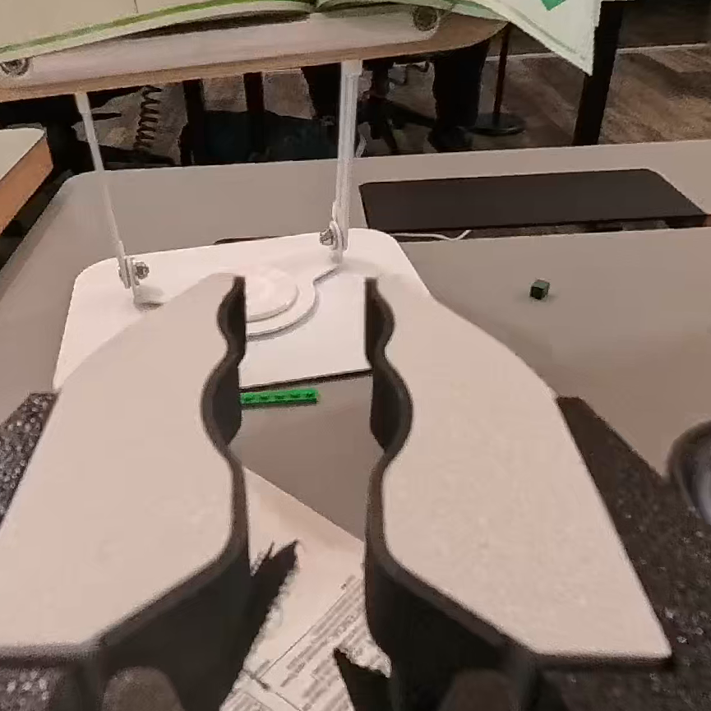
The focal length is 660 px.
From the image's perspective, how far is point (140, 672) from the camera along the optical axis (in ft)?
0.196

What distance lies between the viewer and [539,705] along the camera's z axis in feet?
0.220

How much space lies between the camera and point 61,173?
207.5 centimetres

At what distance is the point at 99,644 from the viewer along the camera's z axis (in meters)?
0.062

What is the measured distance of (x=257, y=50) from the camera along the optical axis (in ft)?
0.998

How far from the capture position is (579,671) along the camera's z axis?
0.065 metres

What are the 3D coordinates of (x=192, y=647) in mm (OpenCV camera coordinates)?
(-18, 31, 71)

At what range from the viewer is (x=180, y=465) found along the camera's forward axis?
0.082m

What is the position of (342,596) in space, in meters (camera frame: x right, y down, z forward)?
(-0.007, 0.091, 0.254)

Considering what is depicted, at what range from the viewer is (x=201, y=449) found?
0.084m

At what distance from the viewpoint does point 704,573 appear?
0.074 m
